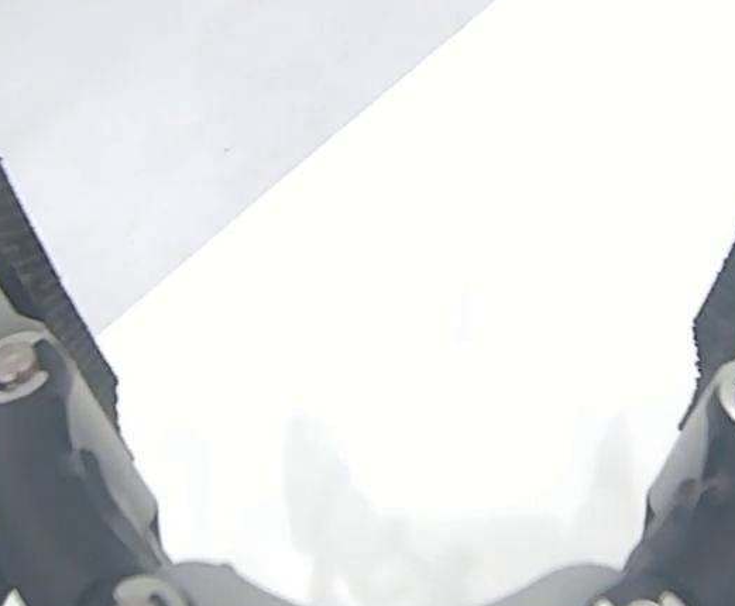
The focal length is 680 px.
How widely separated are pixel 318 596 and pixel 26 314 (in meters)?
0.193

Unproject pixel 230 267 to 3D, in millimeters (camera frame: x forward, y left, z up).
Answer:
(308, 61, 16)

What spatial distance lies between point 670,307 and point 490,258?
3.10 inches

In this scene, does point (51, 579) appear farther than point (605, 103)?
No

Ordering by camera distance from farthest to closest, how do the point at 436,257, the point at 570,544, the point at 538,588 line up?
the point at 436,257
the point at 570,544
the point at 538,588

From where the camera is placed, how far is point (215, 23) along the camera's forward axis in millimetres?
1182

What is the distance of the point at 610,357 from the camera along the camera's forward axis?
0.280 m

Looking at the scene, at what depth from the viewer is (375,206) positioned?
1.024 ft

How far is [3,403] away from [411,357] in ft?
0.703

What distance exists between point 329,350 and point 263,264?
0.051 meters

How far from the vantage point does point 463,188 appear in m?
0.312

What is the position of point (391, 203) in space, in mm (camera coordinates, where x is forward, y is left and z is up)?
(312, -11, 46)

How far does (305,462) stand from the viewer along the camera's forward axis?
0.904ft

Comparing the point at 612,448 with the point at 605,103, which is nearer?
the point at 612,448

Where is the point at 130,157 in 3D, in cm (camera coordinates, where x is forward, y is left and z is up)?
(109.4, 38.8, 23.6)

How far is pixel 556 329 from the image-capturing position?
286mm

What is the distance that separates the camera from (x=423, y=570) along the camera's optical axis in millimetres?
259

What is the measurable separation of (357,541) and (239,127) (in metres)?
0.928

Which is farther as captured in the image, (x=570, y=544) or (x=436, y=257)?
(x=436, y=257)

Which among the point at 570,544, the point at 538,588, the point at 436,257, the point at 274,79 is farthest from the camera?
the point at 274,79

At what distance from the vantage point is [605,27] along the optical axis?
337 millimetres

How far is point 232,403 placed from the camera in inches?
11.28

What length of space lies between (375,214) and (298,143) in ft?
2.597
